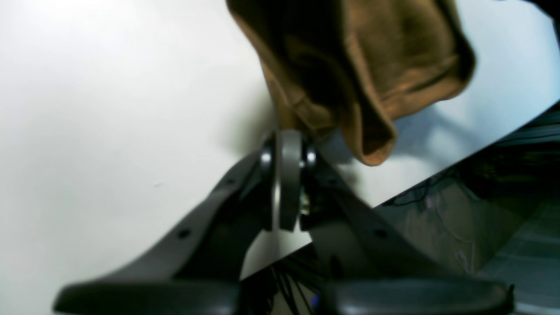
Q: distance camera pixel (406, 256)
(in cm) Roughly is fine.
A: approx. 6 cm
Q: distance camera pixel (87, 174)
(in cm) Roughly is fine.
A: approx. 11 cm
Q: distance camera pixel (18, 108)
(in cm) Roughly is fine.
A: approx. 10 cm
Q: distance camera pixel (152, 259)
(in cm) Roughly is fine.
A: approx. 5 cm
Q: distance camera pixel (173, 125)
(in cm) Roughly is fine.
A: approx. 13 cm
